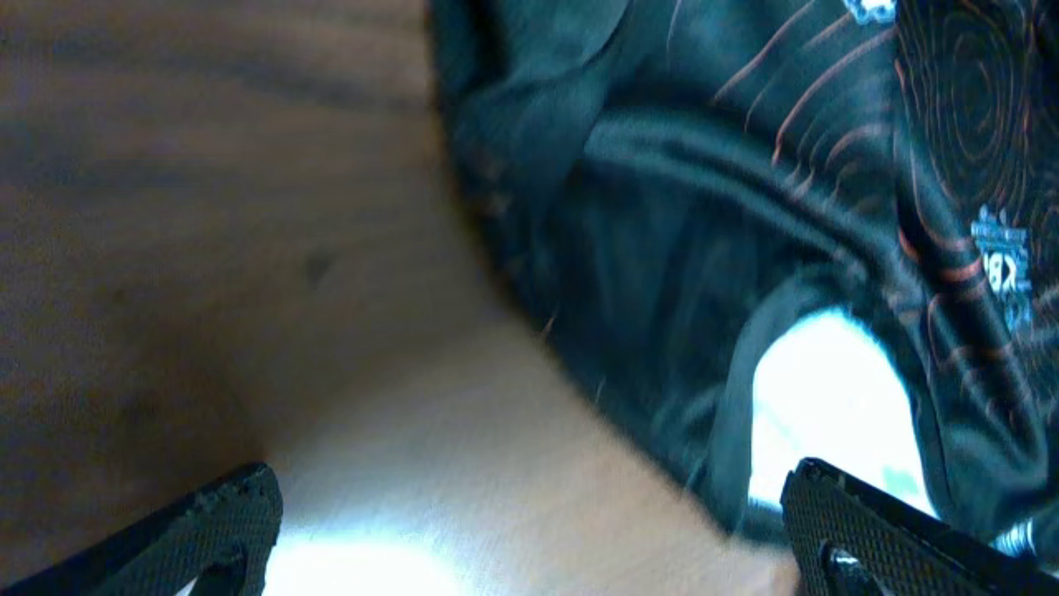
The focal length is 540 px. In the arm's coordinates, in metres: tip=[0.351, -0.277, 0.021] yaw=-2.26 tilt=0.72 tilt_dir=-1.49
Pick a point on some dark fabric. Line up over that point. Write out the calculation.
Dark fabric: at (737, 158)
Spot straight below the gripper: (459, 452)
Error right in the image ≈ 0.090 m
Error up in the image ≈ 0.079 m
Image right, in the arm's axes = (cos(yaw), sin(yaw)) = (cos(-2.26), sin(-2.26)) = (-0.636, -0.772)
Image up, in the arm's axes = (-sin(yaw), cos(yaw)) = (0.772, -0.636)
Move = error right · image right + error up · image up = 0.090 · (-0.636, -0.772) + 0.079 · (0.772, -0.636) = (0.004, -0.120) m
Target = tip + move = (0.351, -0.277) + (0.004, -0.120) = (0.355, -0.397) m
Length of the move = √(0.004² + (-0.120)²) = 0.120 m
Lined up already (within 0.02 m)? 0.120 ≥ 0.02, so no
